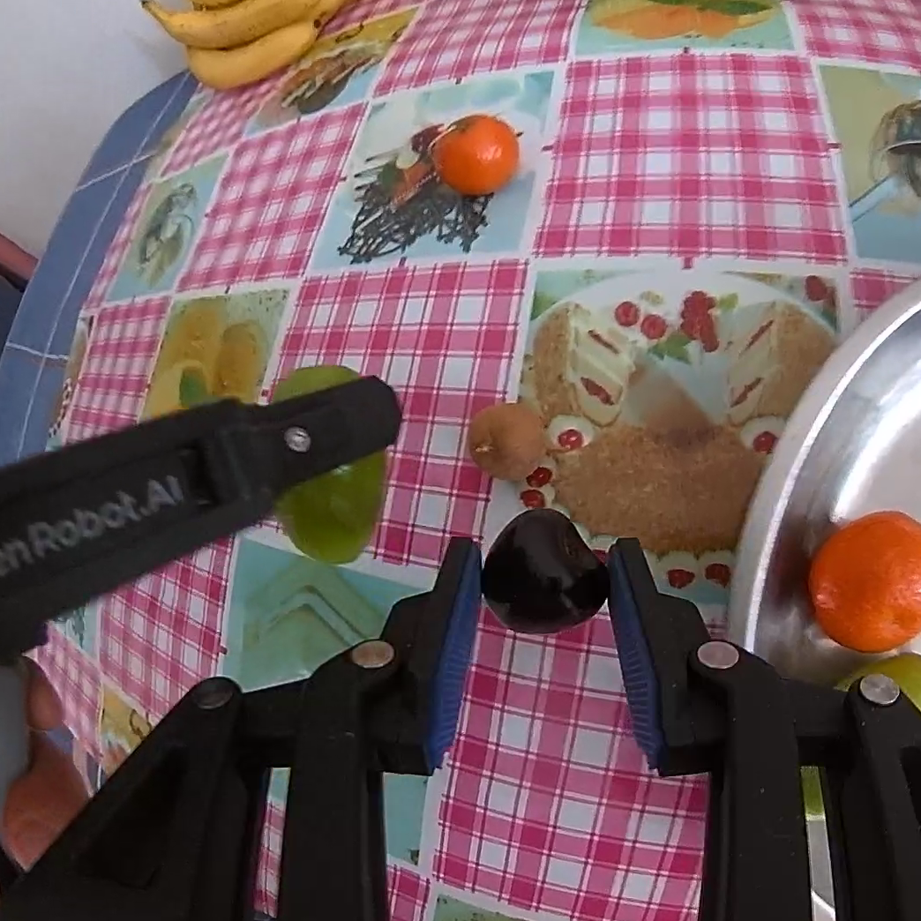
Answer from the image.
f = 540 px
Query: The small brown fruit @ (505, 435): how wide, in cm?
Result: 2.4 cm.
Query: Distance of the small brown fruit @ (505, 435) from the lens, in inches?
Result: 6.6 in.
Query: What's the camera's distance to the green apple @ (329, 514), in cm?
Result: 13.0 cm.
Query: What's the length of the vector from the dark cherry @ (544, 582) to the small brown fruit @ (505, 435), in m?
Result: 0.066 m.
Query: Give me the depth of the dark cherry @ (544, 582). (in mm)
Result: 110 mm.
